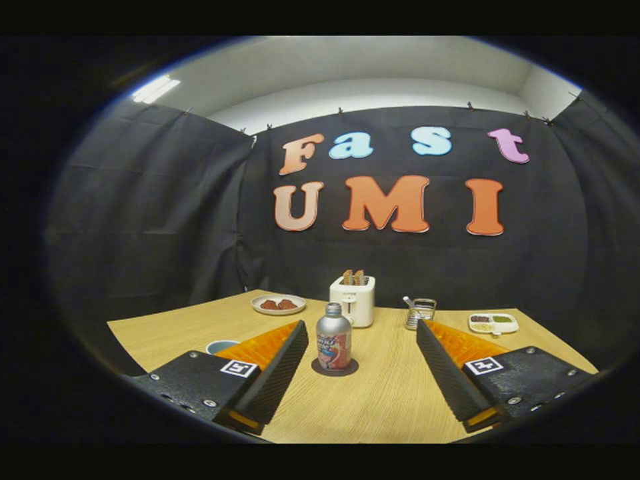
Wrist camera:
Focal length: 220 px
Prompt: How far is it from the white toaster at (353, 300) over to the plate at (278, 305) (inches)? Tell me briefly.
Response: Around 13.8in, point to point.

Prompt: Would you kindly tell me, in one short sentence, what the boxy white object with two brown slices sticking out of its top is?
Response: It is a toaster with slices of bread in it.

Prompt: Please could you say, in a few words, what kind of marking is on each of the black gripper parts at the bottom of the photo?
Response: A black and white square marker

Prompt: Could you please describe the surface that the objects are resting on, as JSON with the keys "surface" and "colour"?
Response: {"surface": "wooden table", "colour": "light brown"}

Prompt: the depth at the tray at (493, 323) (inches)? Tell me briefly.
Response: Estimated at 17.9in.

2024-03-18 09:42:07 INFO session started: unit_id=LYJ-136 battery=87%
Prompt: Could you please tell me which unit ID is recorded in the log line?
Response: LYJ-136

